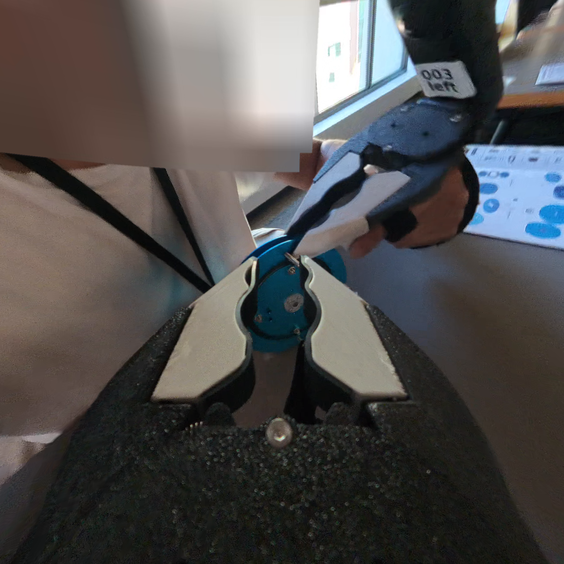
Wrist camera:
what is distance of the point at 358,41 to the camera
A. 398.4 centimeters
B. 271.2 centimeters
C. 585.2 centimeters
B
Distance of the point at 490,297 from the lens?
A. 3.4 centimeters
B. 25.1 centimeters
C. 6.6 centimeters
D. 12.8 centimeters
B
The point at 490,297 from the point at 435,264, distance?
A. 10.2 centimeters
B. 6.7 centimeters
B
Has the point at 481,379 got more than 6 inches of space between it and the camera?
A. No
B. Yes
B
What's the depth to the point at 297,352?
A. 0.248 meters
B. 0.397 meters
A
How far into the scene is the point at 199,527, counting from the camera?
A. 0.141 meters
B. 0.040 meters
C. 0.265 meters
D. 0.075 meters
B
